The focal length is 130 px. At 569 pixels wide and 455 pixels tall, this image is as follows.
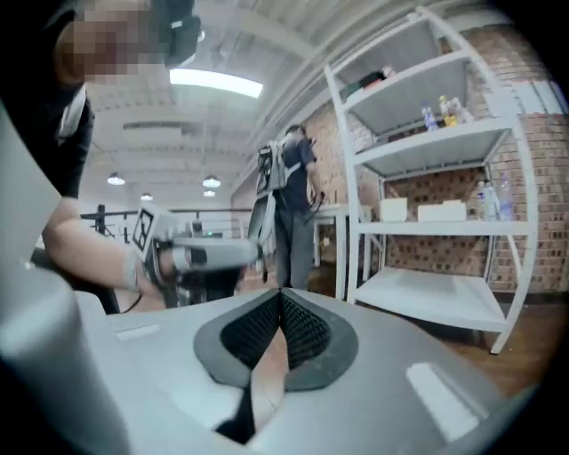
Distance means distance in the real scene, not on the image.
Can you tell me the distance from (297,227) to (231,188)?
5.141 meters

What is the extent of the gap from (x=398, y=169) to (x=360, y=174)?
462mm

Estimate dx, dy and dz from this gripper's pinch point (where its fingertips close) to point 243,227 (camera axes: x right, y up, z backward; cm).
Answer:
(-72.6, 5.1, -221.8)

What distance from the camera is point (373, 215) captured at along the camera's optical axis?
116.5cm

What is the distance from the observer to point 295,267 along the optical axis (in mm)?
996

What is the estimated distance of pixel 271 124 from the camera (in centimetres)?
217.2

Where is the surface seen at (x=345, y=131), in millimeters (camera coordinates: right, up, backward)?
(399, 630, -728)

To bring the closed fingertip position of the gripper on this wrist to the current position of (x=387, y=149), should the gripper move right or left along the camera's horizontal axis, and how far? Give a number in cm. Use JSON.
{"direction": "right", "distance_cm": 54.0}

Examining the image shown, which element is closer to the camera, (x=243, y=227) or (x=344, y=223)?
(x=344, y=223)

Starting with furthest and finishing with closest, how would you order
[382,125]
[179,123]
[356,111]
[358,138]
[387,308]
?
[179,123] → [358,138] → [382,125] → [356,111] → [387,308]

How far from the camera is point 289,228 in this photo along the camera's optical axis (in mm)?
999

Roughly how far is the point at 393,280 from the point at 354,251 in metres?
0.431

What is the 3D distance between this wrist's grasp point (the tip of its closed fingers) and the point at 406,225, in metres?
0.718

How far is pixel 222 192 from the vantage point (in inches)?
202.08

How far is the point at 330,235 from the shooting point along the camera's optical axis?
5.510 ft

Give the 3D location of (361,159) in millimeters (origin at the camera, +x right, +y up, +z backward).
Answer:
(451, 396, -678)

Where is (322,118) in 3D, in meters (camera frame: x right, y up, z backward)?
(0.538, 1.546, -1.573)

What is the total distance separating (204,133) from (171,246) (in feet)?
10.004

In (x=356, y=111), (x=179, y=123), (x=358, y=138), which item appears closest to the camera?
(x=356, y=111)

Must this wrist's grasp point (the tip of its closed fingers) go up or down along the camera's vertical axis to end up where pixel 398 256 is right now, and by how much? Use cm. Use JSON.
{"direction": "down", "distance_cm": 21.0}

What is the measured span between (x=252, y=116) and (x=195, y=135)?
136.3 cm

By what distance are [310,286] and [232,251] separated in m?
1.277

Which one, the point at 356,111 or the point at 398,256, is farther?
the point at 398,256

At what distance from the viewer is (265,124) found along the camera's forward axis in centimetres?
228.4

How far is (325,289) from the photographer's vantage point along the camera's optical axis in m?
1.157

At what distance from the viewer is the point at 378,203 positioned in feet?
3.698
